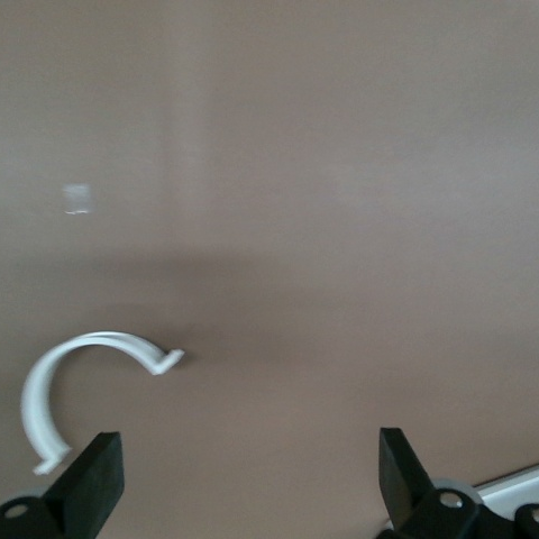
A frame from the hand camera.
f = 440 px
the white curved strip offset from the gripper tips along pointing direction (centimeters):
28.5
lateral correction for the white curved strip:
left
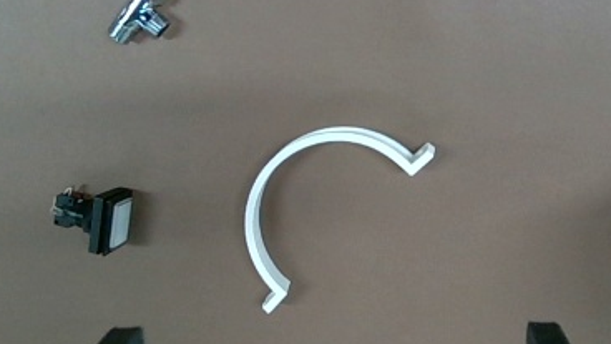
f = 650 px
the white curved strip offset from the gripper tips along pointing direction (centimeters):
36.0
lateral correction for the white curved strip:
right
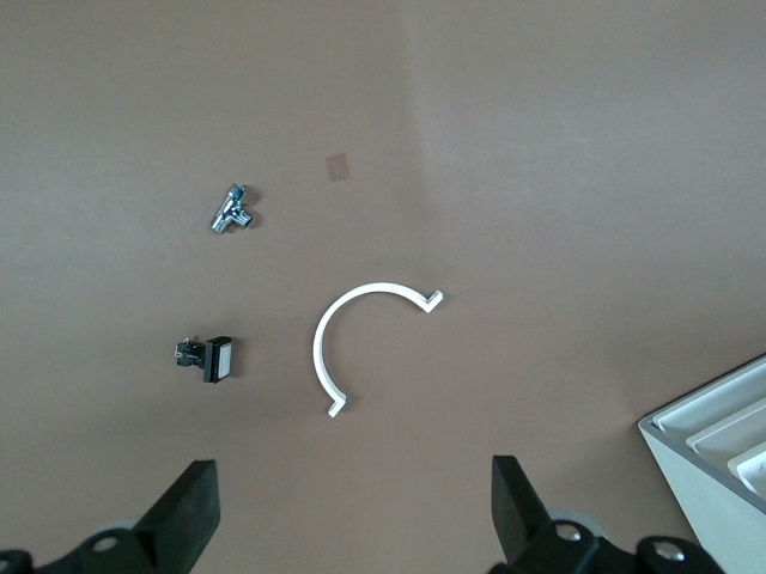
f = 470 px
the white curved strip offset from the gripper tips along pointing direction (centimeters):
39.1
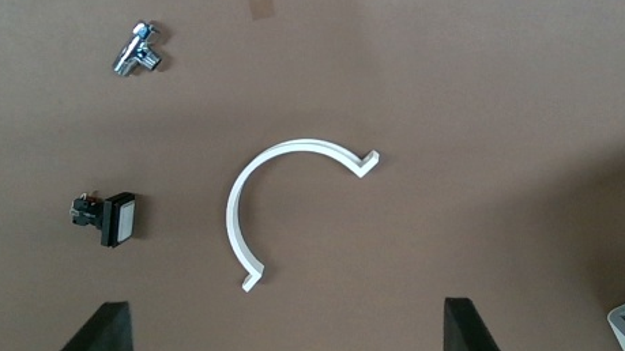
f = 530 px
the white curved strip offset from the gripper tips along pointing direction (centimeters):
36.7
